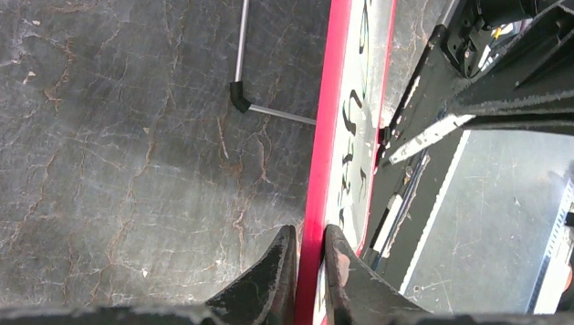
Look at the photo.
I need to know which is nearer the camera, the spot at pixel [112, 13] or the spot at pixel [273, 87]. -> the spot at pixel [112, 13]
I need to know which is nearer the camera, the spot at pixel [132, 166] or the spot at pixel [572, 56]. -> the spot at pixel [572, 56]
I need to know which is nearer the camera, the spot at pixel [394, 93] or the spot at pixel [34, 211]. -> the spot at pixel [34, 211]
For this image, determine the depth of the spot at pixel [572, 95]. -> 19.5 centimetres
